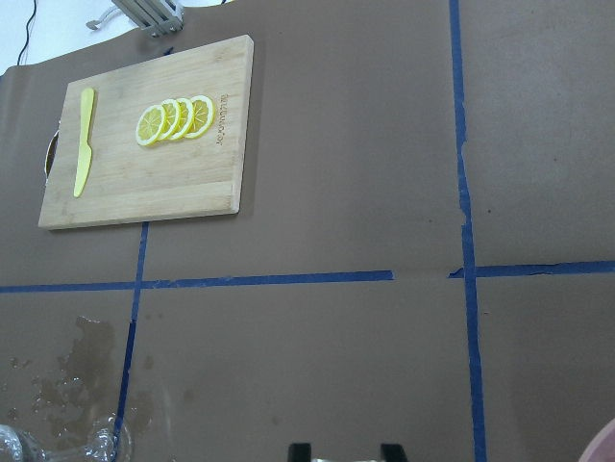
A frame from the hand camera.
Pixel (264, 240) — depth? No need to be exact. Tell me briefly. Pixel (264, 240) sits about 20 inches away.
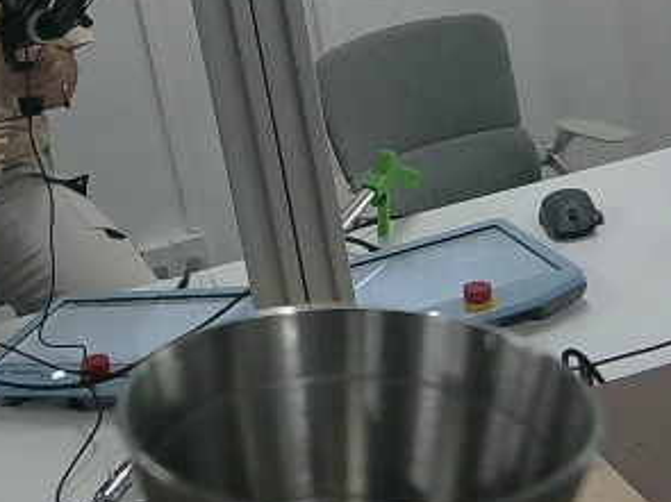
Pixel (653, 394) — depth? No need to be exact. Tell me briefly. Pixel (653, 394) sits about 29 inches away.
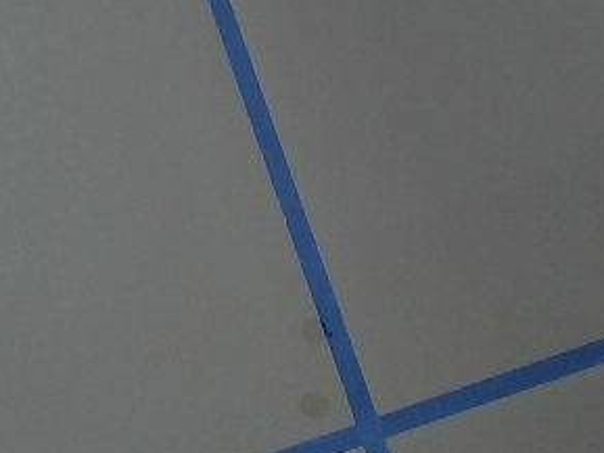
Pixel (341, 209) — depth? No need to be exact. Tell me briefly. Pixel (341, 209) sits about 17 inches away.
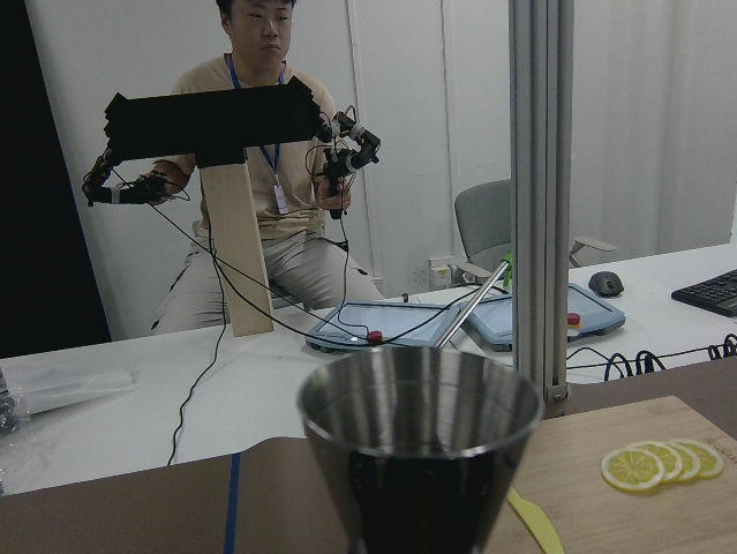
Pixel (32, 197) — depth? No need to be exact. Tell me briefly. Pixel (32, 197) sits about 84 inches away.
